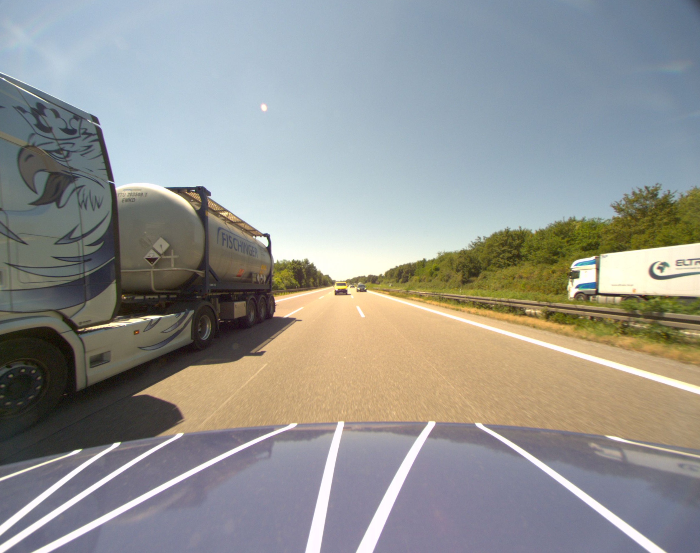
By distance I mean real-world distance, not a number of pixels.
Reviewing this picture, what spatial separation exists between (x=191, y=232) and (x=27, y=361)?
12.7 ft

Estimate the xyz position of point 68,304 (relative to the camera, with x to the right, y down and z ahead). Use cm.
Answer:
(-353, 35, 322)

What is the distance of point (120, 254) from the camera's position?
13.2 ft

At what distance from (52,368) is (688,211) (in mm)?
46030

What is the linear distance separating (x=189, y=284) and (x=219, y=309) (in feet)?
5.90

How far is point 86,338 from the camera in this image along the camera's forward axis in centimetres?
353

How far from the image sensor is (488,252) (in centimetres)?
6411

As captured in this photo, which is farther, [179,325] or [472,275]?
[472,275]

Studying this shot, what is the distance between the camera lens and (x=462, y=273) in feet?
221

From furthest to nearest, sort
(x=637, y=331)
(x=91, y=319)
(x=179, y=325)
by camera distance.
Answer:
(x=637, y=331)
(x=179, y=325)
(x=91, y=319)

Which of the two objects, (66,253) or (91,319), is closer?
(66,253)

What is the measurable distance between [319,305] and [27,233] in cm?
1771

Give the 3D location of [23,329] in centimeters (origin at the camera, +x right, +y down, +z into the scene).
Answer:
(-354, 57, 276)

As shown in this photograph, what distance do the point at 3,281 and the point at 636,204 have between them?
175 ft

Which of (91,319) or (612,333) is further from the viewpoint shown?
(612,333)

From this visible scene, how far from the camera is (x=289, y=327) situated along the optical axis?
10333mm

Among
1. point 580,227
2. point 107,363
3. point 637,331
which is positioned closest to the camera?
point 107,363

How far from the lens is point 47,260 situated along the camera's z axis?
304 centimetres

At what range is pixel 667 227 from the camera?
3116cm

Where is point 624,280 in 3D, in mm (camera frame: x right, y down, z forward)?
(18547, 279, 18848)

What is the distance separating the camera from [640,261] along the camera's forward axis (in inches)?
705

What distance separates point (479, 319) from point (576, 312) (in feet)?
12.6

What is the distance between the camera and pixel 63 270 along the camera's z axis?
321cm
